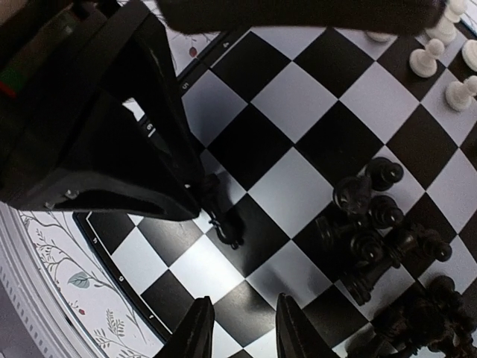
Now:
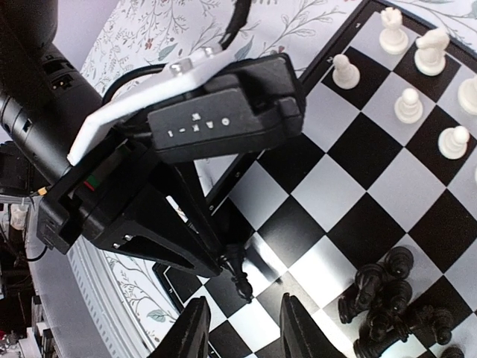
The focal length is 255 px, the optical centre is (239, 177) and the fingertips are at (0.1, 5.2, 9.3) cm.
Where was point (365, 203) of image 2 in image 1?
[337, 111]
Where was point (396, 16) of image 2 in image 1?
out of view
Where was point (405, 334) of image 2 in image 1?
[399, 257]
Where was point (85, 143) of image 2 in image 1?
out of view
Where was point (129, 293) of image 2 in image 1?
[46, 256]
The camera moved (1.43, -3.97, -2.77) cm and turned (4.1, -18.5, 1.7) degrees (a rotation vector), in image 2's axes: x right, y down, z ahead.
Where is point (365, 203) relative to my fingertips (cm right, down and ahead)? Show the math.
In image 1: (337, 111)
Lens distortion: significant, but it mostly cancels in the depth
Without the rotation = (337, 111) rotated by (-4.1, 18.5, -1.7) degrees = (444, 114)
Shift in y = 114 − 203 = -89 px
Pixels from centre = 114 − 177 = -63 px
Depth = (focal length × move down − pixels from centre × move ahead) ÷ shift = (255 × (-3.97) − (-63) × (-2.77)) ÷ (-89) = (-1012.35 − 174.51) ÷ (-89) = -1186.86 ÷ (-89) = 13.3 cm
Right of the camera ≈ 7.2 cm
Down from the camera ≈ 1.5 cm
Offset = (right, down, depth) − fingertips = (7.2, 1.5, 13.3) − (0.1, 5.2, 9.3) = (7.1, -3.7, 4.0) cm
Between the fingers? no
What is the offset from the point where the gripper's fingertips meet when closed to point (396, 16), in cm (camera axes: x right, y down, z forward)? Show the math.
In image 1: out of view, so can't triangulate
Depth ≈ 9.3 cm
Right of the camera ≈ 7.8 cm
Down from the camera ≈ -8.0 cm
Offset = (right, down, depth) − fingertips = (7.8, -8.0, 9.3) − (0.1, 5.2, 9.3) = (7.7, -13.2, 0.0) cm
Between the fingers? no
